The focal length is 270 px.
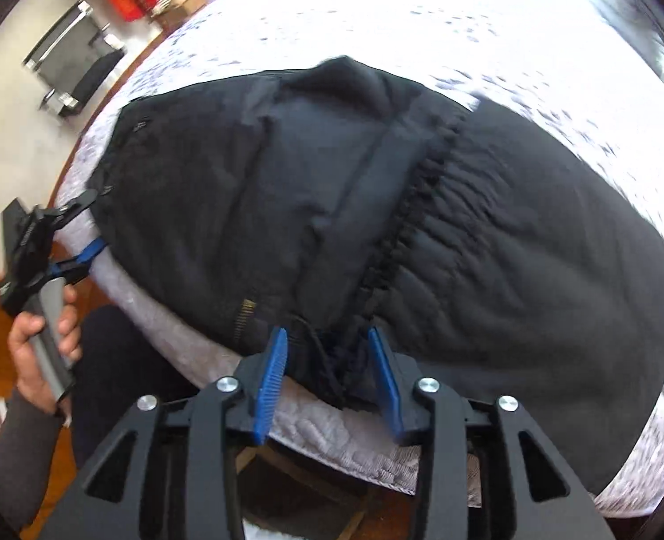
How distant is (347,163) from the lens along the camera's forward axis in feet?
0.591

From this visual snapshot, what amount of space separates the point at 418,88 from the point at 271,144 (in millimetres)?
138

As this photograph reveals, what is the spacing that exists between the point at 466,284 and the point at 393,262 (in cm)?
5.1

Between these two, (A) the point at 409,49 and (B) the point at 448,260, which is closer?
(B) the point at 448,260

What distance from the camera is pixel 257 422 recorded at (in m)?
0.065

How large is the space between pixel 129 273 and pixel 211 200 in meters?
0.141

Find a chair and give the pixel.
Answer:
[72,56]

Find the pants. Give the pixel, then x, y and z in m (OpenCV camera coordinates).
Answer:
(413, 208), at (0.054, -0.041, 0.170)

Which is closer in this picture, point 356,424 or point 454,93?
point 356,424

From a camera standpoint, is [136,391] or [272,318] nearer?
[272,318]

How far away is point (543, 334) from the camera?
0.463ft

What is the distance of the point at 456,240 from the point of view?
163 millimetres

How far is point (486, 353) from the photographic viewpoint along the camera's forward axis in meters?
0.150

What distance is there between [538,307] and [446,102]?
178 mm

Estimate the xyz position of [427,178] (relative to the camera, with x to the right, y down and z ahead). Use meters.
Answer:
(0.066, -0.063, 0.172)

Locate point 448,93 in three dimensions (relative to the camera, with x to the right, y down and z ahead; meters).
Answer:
(0.117, -0.173, 0.210)

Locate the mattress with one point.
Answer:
[413, 34]

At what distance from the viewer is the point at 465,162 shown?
0.169 metres

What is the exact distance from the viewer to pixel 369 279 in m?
0.170

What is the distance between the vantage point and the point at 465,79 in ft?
0.688
